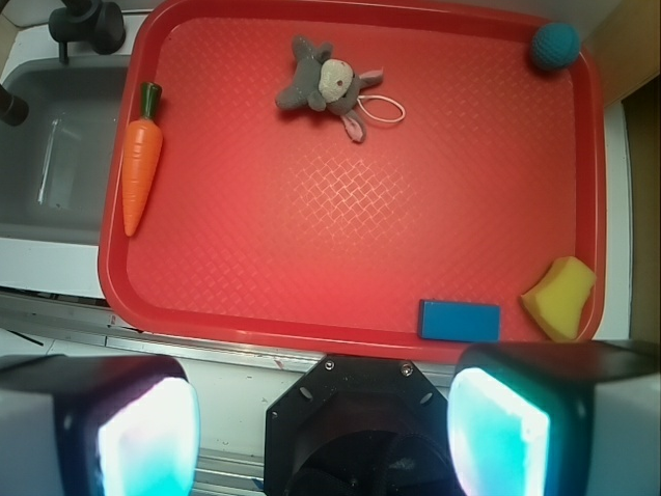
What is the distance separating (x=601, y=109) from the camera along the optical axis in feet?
0.980

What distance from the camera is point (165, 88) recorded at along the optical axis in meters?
0.304

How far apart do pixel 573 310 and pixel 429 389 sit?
0.136 m

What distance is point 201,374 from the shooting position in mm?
288

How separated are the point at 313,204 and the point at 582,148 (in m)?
0.246

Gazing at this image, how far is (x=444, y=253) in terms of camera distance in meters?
0.296

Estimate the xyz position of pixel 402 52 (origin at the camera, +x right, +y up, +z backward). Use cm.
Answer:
(6.6, 18.0, -31.2)

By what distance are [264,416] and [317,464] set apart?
0.299 ft

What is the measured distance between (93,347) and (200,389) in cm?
10.8

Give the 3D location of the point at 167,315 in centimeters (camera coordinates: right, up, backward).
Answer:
(-13.7, -5.7, -27.9)

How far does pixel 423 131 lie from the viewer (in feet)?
1.001

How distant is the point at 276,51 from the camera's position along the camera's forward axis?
0.310 m

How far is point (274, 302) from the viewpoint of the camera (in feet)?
0.949

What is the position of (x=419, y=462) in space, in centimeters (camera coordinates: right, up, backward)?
(5.6, -13.3, -20.7)

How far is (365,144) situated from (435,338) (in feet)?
0.576

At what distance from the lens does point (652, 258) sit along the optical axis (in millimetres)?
290

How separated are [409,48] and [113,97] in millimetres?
301

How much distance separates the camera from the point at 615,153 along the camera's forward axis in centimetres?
31.2
